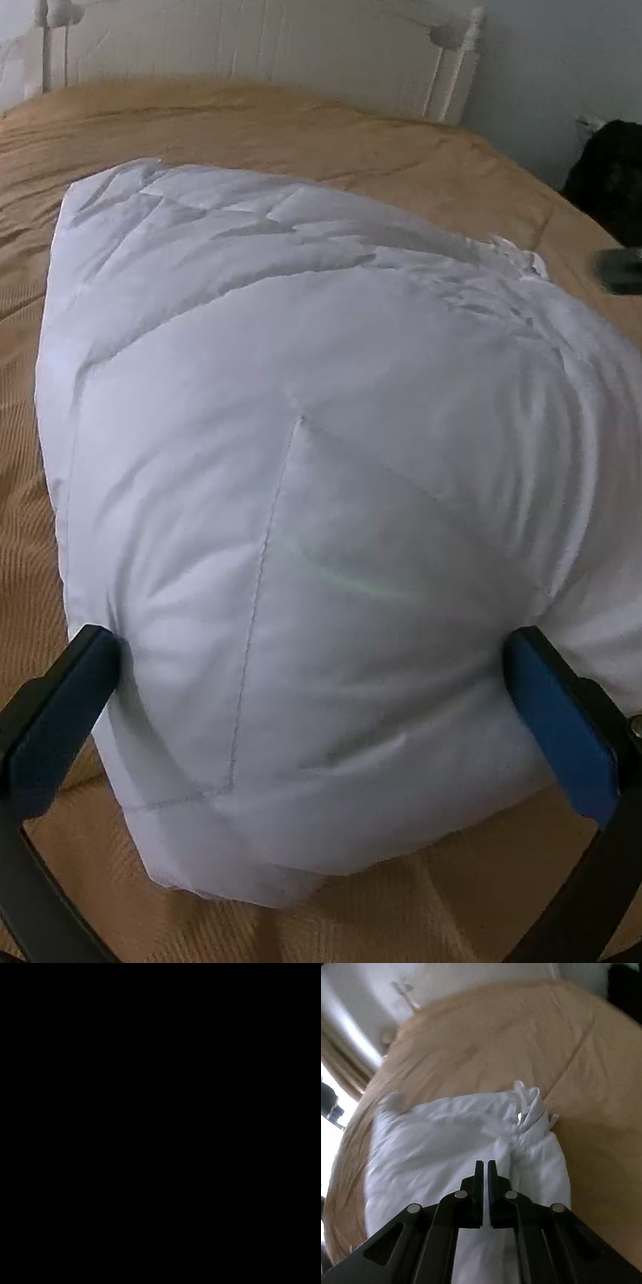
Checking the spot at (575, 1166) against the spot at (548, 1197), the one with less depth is the spot at (548, 1197).
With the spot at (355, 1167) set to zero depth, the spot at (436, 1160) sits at -0.114 m.
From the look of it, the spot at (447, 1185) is 0.144 m from the camera.
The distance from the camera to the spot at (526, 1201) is 0.072 m.
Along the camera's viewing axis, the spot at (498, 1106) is 0.184 m out.
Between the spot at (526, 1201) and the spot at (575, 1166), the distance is 0.104 m.
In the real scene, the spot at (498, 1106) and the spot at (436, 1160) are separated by 0.097 m, point to point.
